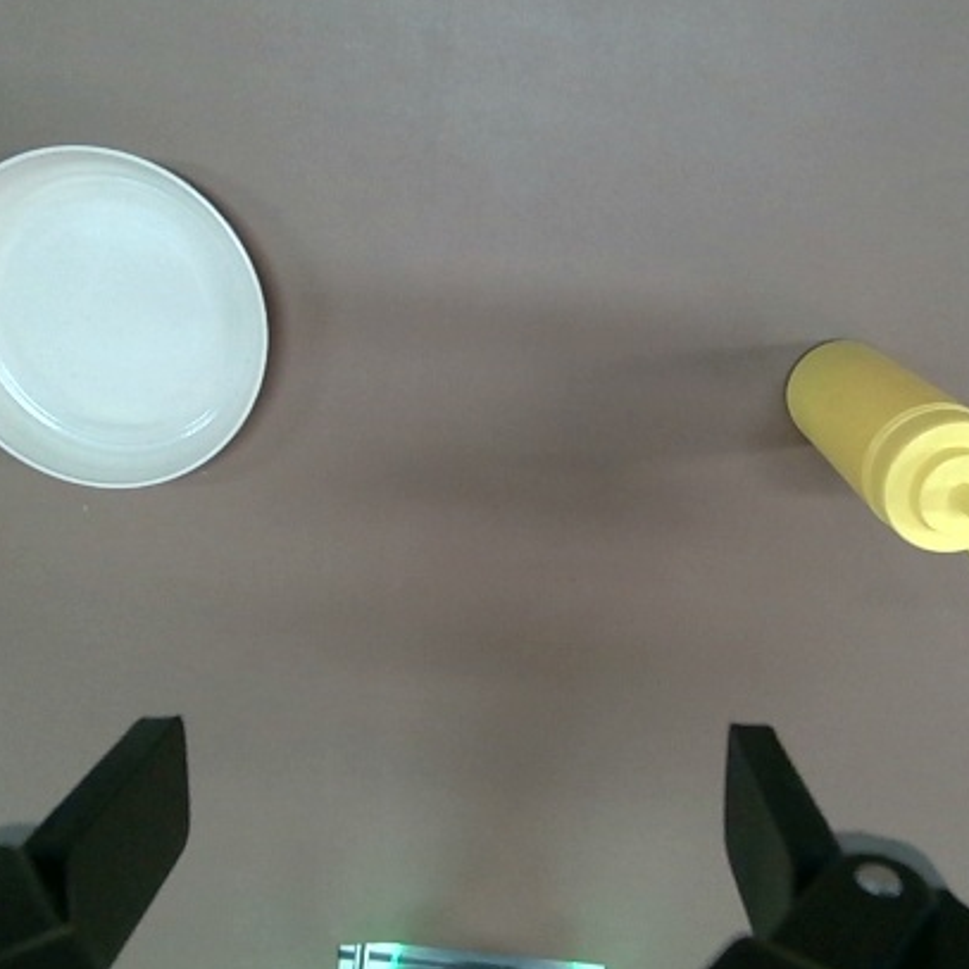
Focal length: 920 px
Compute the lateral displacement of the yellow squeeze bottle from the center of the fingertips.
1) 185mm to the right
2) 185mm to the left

1

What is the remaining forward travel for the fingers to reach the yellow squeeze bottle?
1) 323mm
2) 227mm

2

